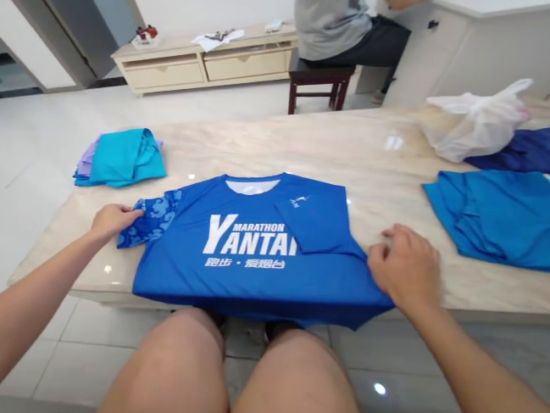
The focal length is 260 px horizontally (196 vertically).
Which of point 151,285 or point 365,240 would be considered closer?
point 151,285

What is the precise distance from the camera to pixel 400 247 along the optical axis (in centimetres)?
51.0

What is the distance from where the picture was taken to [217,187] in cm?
64.6

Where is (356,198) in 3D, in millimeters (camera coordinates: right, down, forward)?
(170, -30, 635)

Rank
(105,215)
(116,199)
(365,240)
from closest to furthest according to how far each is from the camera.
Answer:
(105,215), (365,240), (116,199)

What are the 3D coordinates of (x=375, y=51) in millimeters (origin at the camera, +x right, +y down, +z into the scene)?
(416, -861, 1077)

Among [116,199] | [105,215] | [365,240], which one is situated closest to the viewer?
[105,215]

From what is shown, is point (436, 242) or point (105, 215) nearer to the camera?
point (105, 215)

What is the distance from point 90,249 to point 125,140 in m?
0.435

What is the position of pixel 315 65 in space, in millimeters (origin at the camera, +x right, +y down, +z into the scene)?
(181, -833, 1108)

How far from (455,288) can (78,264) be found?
1.922ft

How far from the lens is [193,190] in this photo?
640 millimetres

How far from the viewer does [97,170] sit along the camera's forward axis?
643 mm

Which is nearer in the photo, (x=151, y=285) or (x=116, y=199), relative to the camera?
(x=151, y=285)

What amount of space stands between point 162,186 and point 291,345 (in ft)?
1.739

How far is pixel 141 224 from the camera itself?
58.1cm

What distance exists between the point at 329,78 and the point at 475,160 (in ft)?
2.650

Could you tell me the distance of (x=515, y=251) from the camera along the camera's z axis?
546 mm

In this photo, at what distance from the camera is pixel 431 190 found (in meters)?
0.648

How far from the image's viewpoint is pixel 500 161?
2.181 feet

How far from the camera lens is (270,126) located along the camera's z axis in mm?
836

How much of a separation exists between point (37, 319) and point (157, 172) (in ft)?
1.547

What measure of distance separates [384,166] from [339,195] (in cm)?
16.8
